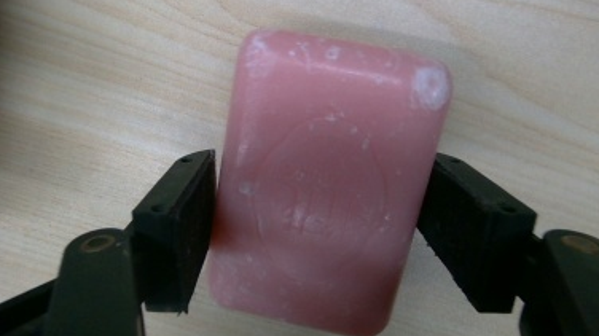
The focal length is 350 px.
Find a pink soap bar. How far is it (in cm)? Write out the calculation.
Location: (330, 177)
Edges: (287, 320), (352, 44)
Apparent size = √((352 - 287)² + (320 - 44)²) = 284 px
True size ≈ 6.4 cm
Distance from the camera = focal length · true size / apparent size = 350 · 6.4 / 284 = 7.9 cm
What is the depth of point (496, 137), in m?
0.106
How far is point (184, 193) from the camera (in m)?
0.073
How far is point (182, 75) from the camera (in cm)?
11.2
